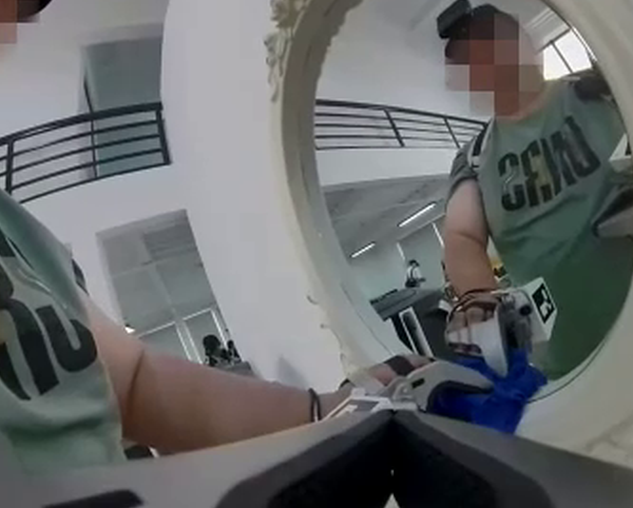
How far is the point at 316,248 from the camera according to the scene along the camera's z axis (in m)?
0.492

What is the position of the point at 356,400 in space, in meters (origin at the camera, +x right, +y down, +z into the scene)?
(0.035, 0.146, 0.264)

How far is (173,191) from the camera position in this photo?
2.539 m

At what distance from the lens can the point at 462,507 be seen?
5.4 cm

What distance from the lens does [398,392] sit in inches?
9.68

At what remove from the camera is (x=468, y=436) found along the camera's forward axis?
0.070 meters

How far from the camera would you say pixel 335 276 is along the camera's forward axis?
1.584 ft

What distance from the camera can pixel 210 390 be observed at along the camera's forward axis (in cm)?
31.6

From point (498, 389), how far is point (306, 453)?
10.38 inches

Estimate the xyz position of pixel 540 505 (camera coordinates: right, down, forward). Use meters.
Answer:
(0.042, 0.052, 0.034)

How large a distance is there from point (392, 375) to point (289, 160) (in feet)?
1.216

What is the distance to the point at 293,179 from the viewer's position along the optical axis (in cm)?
49.0

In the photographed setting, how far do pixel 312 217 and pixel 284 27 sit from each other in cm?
29.9

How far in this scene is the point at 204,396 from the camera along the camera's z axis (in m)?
0.311

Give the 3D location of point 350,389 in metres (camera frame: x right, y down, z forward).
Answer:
(0.033, 0.149, 0.298)

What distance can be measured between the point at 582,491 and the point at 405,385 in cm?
23.2

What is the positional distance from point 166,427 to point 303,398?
17.5 centimetres
